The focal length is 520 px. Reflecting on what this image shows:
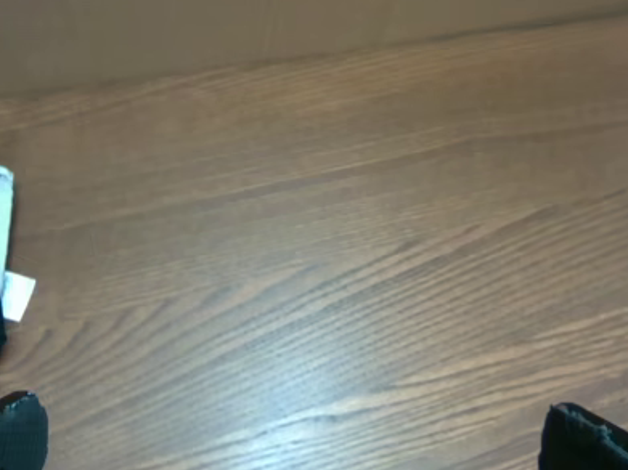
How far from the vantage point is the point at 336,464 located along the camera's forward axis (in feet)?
1.29

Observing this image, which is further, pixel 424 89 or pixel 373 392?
pixel 424 89

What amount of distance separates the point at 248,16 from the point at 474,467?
0.46m

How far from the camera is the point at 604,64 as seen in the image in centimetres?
68.8

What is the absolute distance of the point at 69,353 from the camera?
0.40 m

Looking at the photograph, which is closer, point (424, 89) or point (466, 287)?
point (466, 287)

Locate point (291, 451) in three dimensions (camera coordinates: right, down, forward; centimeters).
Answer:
(-1.7, 16.4, 39.3)

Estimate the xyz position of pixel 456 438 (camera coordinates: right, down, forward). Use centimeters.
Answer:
(11.4, 16.4, 42.1)

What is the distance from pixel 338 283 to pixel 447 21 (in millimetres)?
371

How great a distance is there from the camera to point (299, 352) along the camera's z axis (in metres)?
0.43

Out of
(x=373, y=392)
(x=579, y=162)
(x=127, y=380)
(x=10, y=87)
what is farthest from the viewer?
(x=579, y=162)

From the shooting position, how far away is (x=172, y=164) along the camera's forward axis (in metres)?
0.50

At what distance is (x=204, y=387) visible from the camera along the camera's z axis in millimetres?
405

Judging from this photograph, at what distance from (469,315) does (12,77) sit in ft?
1.59

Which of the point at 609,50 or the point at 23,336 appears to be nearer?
the point at 23,336

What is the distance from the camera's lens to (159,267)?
1.468 ft

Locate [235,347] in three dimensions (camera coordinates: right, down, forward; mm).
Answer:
(-65, 92, 425)

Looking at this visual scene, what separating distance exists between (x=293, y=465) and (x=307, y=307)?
5.05 inches

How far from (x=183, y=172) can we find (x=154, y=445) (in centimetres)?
24.7

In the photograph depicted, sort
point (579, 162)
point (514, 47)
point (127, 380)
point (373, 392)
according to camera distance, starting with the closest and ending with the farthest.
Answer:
point (127, 380) < point (373, 392) < point (579, 162) < point (514, 47)

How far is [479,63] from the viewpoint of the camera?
64.9 centimetres

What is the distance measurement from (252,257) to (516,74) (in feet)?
1.37

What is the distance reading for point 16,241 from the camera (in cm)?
43.5
